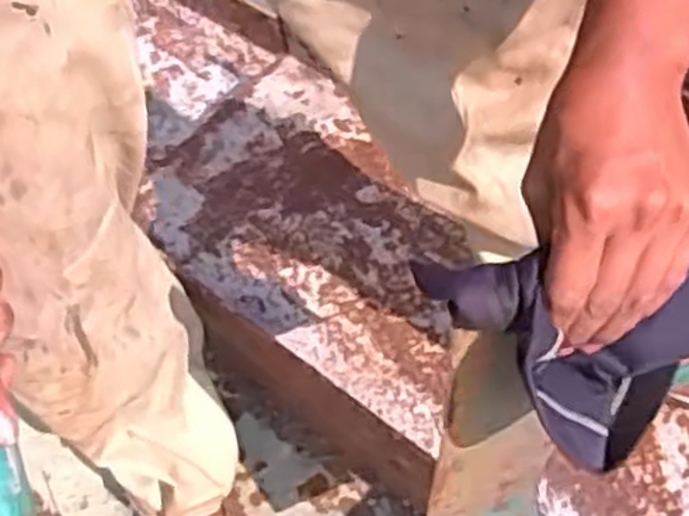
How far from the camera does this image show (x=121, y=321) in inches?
28.58

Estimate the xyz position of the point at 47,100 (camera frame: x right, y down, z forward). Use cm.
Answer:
(-17.6, -9.3, 56.6)

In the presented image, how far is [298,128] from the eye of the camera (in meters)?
1.126

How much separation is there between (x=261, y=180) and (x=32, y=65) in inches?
21.63

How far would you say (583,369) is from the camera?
487 millimetres

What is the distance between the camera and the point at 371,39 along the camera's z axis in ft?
2.220

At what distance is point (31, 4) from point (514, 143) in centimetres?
31.8

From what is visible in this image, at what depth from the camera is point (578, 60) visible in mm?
457

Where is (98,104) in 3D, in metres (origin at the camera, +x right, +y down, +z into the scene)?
(-0.156, -0.098, 0.609)

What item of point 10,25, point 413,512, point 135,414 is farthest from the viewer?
point 413,512

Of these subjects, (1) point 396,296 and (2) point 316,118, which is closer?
(1) point 396,296

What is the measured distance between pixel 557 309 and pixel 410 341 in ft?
1.708

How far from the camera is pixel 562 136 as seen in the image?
44.9cm

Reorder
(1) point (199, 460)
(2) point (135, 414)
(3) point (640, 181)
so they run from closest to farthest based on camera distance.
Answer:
(3) point (640, 181) → (2) point (135, 414) → (1) point (199, 460)

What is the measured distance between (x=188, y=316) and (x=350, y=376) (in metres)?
0.191

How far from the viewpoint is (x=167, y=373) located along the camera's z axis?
0.808 meters

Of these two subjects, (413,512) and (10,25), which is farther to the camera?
(413,512)

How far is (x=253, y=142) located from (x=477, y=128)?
51.4cm

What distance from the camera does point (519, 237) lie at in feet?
2.308

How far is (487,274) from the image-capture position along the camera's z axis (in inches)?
17.96

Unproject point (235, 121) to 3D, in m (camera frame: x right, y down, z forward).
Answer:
(-0.131, -0.163, 1.141)

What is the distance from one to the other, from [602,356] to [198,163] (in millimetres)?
703

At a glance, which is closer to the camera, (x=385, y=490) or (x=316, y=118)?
(x=385, y=490)
